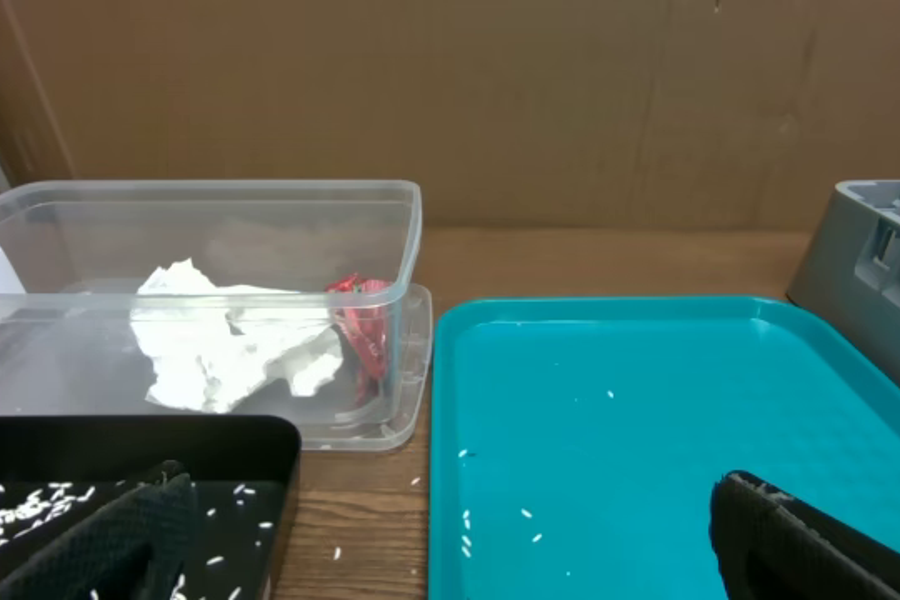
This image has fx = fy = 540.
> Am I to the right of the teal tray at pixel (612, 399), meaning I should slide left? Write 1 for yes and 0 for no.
0
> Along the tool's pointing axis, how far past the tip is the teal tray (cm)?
22.4 cm
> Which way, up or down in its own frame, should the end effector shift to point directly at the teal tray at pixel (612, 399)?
down
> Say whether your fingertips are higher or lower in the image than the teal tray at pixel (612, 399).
lower
